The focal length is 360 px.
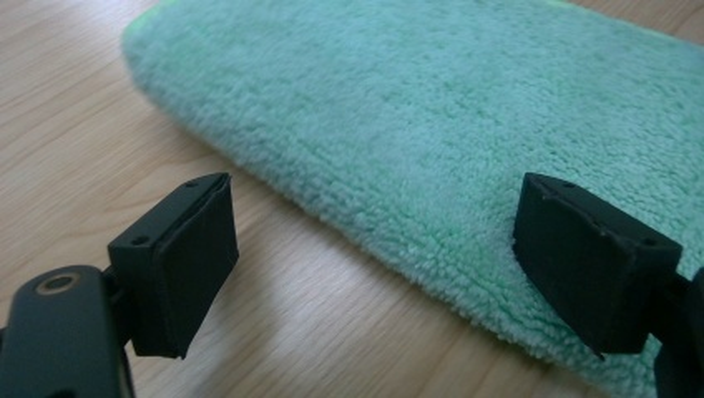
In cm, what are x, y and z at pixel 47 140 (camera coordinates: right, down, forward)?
(-10.7, -2.1, 12.6)

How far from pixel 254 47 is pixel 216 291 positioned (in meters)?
0.07

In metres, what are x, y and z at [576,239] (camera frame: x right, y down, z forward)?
(0.044, 0.008, 0.070)

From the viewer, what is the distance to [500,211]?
90mm

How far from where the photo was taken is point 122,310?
0.06 metres

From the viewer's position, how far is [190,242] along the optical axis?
70 mm

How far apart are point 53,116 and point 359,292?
0.419ft

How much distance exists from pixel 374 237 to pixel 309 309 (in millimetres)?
29

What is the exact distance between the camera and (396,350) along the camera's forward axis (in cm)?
9.3

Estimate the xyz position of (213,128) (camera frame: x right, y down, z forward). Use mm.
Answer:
(-40, -20, 103)

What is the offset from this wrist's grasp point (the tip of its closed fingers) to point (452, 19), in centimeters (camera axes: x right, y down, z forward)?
(2.5, -7.0, 1.1)

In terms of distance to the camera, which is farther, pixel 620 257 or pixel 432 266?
pixel 432 266

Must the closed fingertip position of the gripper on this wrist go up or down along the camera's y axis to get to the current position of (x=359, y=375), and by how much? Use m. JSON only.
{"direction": "down", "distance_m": 0.037}

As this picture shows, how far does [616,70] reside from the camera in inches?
4.37

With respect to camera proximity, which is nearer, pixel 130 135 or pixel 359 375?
pixel 359 375

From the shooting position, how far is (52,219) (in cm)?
11.2

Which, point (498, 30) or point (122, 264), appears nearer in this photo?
point (122, 264)

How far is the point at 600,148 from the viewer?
98 millimetres

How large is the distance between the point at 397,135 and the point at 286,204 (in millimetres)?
41

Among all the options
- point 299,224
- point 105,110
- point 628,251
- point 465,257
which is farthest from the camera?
point 105,110

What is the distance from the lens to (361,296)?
0.10m

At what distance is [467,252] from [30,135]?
0.15m

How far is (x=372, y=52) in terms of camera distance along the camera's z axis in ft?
0.37

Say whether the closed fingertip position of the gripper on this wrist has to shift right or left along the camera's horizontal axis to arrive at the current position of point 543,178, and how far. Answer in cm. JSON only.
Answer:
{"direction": "right", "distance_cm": 3.5}

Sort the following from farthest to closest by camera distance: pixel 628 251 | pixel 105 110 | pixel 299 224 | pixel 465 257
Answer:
pixel 105 110 → pixel 299 224 → pixel 465 257 → pixel 628 251

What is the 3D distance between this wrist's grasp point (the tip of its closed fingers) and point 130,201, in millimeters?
81

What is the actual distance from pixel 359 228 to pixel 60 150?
0.365 feet
